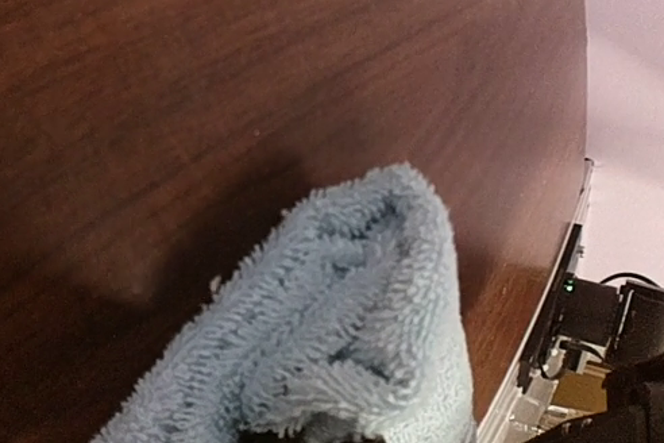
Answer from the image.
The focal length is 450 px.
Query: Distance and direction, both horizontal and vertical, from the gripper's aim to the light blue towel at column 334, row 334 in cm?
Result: right 0.3cm / up 3.0cm
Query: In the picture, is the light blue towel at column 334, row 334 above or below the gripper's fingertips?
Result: above
